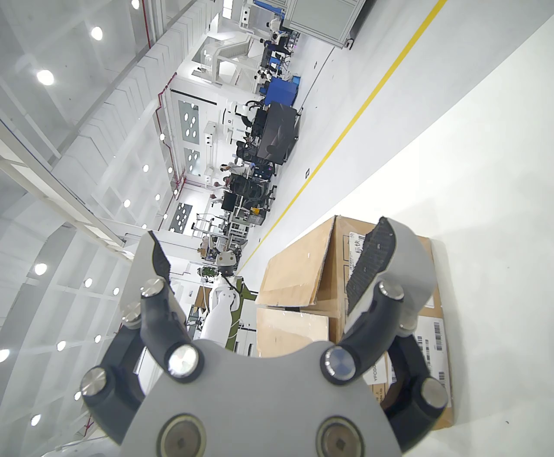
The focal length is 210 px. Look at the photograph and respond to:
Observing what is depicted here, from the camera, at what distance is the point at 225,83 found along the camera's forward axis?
5.603 m

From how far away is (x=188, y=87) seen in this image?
5.868 m

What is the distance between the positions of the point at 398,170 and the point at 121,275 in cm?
785.1

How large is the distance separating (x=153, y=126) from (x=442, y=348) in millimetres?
7176

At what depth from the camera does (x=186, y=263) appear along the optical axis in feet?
20.957

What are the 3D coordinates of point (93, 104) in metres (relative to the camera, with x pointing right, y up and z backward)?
(-3.544, 2.334, -3.987)

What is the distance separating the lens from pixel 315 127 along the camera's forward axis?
2.933m

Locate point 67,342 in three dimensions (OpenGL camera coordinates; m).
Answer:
(-4.788, -2.965, -4.547)

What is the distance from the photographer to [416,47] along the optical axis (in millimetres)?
1261

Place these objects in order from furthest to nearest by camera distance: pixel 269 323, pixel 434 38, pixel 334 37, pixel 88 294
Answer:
pixel 88 294 > pixel 334 37 > pixel 434 38 > pixel 269 323

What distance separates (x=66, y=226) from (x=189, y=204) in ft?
10.077

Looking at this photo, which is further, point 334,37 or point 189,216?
point 189,216

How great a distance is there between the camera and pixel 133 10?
4034 millimetres

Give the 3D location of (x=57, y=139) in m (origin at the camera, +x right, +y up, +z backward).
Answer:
(-3.813, 1.449, -3.498)

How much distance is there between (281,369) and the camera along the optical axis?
0.056m

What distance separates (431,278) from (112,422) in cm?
11.0

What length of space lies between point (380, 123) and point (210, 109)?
5839 mm

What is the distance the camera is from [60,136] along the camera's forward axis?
353.5 centimetres

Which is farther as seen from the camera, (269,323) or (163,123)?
(163,123)

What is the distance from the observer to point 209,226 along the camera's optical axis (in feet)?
20.644

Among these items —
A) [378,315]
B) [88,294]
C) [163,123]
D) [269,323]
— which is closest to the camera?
[378,315]

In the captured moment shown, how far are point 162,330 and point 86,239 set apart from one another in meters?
6.423

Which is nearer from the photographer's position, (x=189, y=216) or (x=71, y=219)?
(x=71, y=219)
